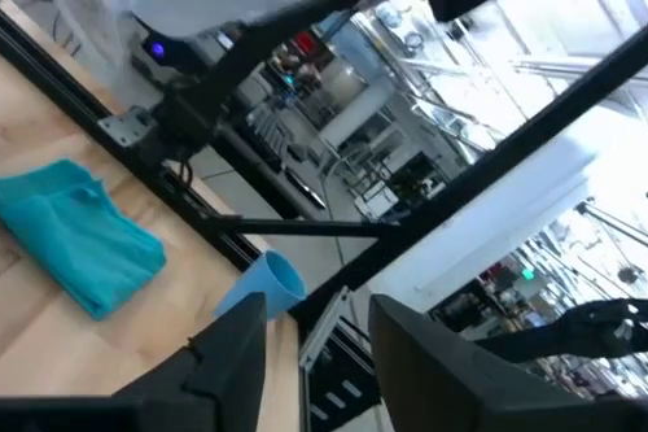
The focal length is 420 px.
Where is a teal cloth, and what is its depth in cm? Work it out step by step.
Position in the image: (93, 251)
Endpoints: (22, 175), (137, 290)
Size in the image = √((137 − 22)² + (290 − 175)²) = 163 px
True size ≈ 16.2 cm
Distance = focal length × true size / size in the image = 420 × 16.2 / 163 = 41.7 cm
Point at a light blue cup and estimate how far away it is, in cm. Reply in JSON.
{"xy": [270, 278], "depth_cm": 50.5}
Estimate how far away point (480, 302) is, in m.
4.359
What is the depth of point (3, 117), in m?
0.477
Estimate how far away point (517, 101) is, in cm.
431.6
